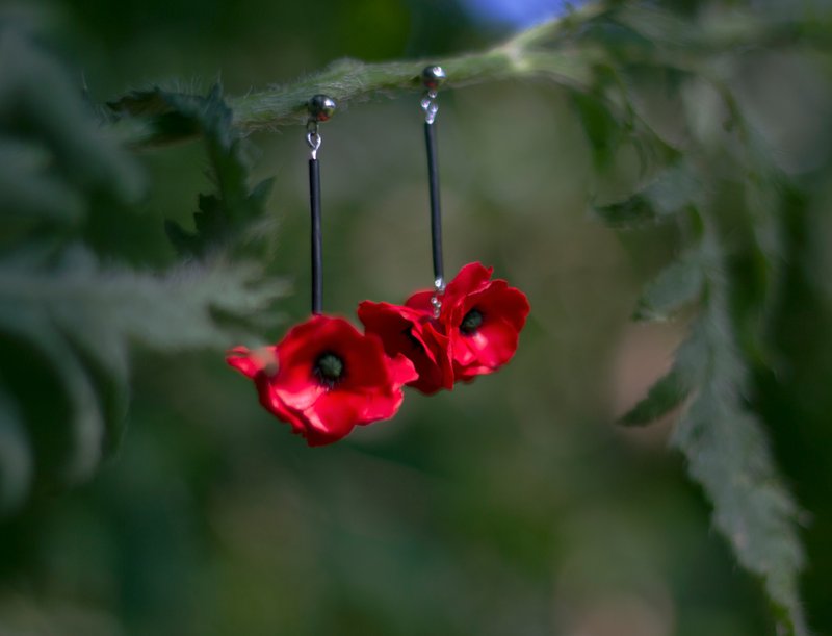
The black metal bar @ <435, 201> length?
28 mm
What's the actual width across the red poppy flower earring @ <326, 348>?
27 mm
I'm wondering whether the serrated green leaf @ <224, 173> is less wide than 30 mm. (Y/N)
Y
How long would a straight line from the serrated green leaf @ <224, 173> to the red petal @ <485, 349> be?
60 mm
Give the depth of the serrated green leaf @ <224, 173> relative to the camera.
208 mm
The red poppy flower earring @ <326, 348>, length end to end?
53 mm
